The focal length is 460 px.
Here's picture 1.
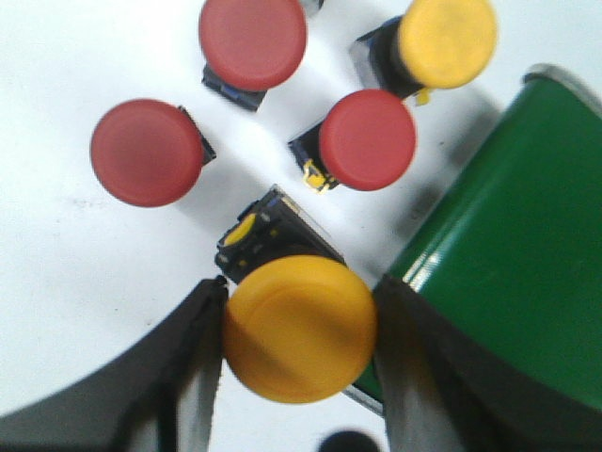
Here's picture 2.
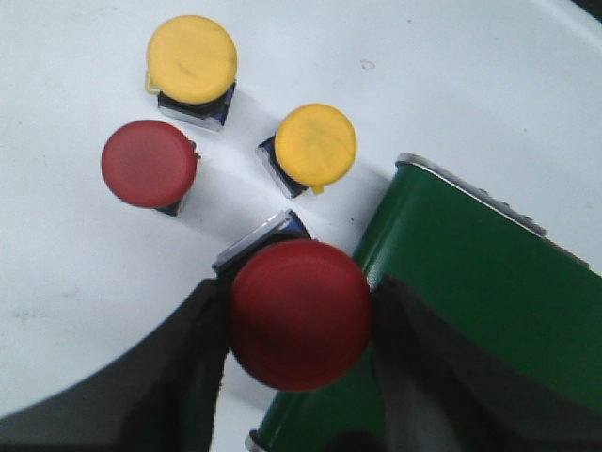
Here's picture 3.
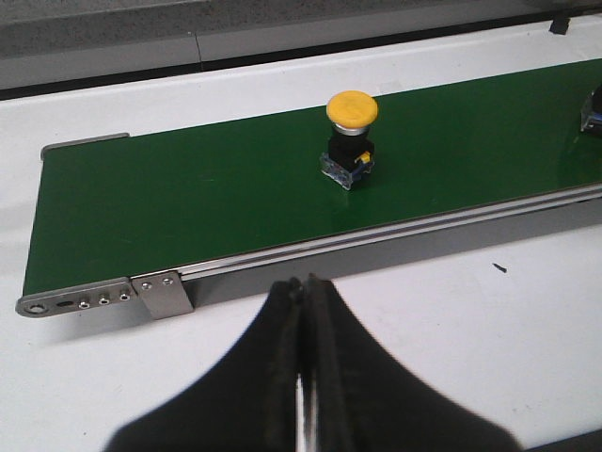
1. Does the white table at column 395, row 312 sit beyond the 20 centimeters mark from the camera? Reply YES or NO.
YES
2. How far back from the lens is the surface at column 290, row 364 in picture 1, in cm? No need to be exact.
11 centimeters
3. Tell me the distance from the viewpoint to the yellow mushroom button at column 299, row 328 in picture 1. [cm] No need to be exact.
11 centimeters
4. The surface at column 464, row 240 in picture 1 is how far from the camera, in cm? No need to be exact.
20 centimeters
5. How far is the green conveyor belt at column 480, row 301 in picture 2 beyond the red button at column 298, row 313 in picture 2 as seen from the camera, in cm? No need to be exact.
12 centimeters
